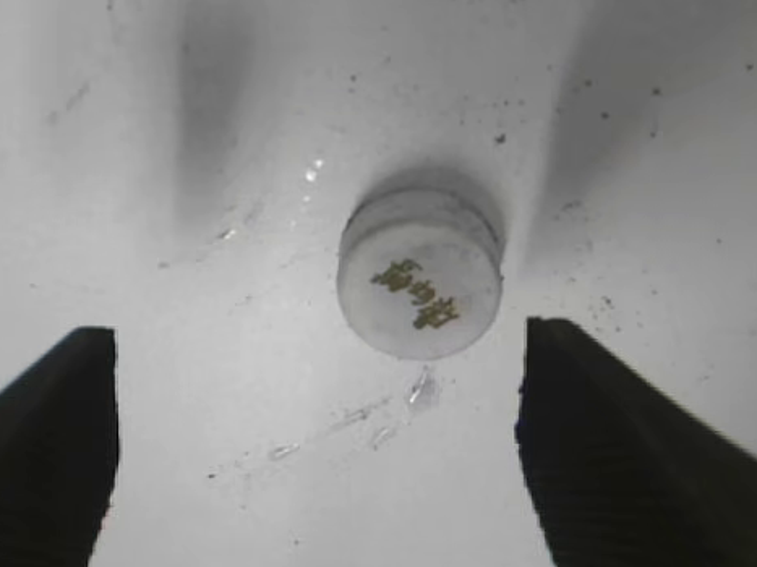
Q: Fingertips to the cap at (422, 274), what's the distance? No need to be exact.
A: Roughly 27 millimetres.
